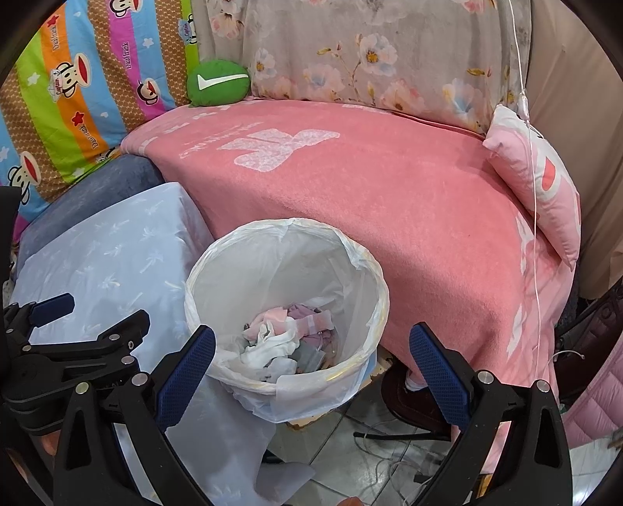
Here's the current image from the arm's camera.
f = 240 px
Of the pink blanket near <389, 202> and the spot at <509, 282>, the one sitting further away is the pink blanket near <389, 202>.
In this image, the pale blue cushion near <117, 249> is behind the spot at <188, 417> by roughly 6.5 inches.
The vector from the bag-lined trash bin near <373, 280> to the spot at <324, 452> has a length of 30.6 inches.
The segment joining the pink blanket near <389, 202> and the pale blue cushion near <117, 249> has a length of 19.5 inches.
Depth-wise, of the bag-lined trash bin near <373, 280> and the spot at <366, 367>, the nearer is the spot at <366, 367>.
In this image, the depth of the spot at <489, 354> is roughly 9.7 inches.
